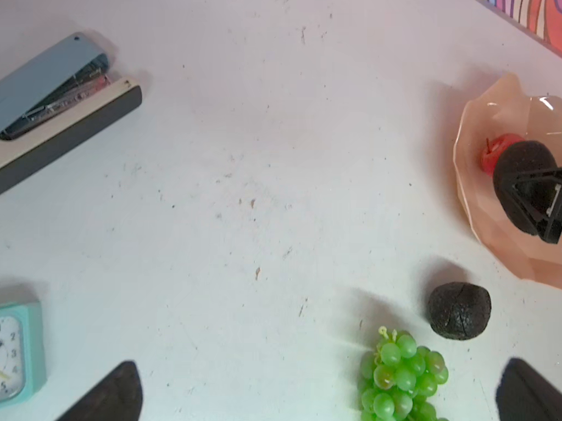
[request] Before grasping the stapler near (59, 99), what lateral and vertical alignment move is needed, in cm?
[reply] 20.1 centimetres left, 0.7 centimetres up.
[request] Along the approach direction, how far is the stapler near (59, 99) past the fingertips, in cm?
[reply] About 22.9 centimetres.
